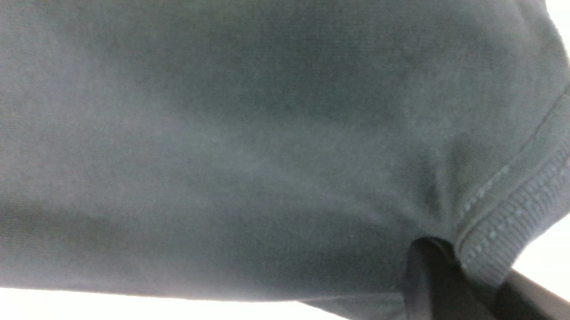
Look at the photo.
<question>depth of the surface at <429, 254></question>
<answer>It's roughly 109 mm from the lens.</answer>
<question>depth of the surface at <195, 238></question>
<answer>It's roughly 130 mm from the lens.</answer>
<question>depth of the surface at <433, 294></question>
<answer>It's roughly 91 mm from the lens.</answer>
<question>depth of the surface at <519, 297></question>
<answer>It's roughly 90 mm from the lens.</answer>
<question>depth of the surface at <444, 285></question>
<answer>It's roughly 94 mm from the lens.</answer>
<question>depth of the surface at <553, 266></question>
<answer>It's roughly 164 mm from the lens.</answer>
